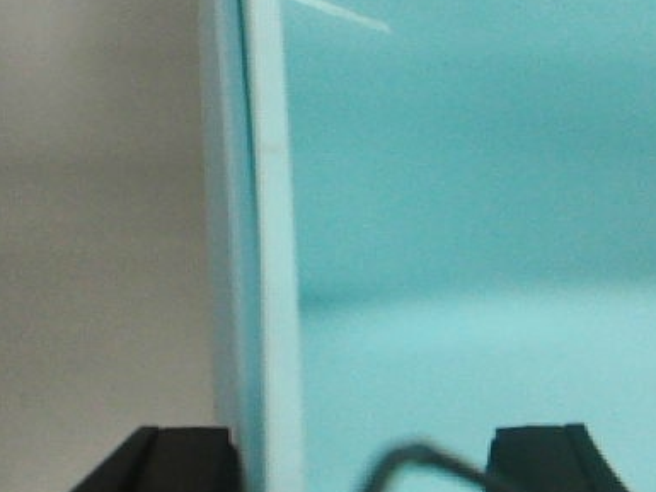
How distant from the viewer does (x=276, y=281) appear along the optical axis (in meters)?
0.105

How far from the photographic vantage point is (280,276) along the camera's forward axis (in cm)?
10.5

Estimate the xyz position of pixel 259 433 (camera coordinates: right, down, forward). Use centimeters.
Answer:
(-0.8, 2.2, 10.1)

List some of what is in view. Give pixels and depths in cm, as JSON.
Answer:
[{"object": "bin wall", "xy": [259, 205], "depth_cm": 10.8}]

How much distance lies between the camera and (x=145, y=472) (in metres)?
0.099

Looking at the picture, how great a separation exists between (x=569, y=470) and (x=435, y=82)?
148 mm

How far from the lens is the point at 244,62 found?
11.4 cm

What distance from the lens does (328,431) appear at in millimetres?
241

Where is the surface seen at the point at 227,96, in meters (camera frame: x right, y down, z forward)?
(-0.014, -0.021, 0.120)

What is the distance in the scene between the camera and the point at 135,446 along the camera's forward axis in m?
0.104

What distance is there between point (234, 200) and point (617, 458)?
0.154 meters

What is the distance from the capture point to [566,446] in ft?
0.327

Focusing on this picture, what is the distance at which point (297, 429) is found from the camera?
98 millimetres

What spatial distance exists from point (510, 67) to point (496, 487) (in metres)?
0.158
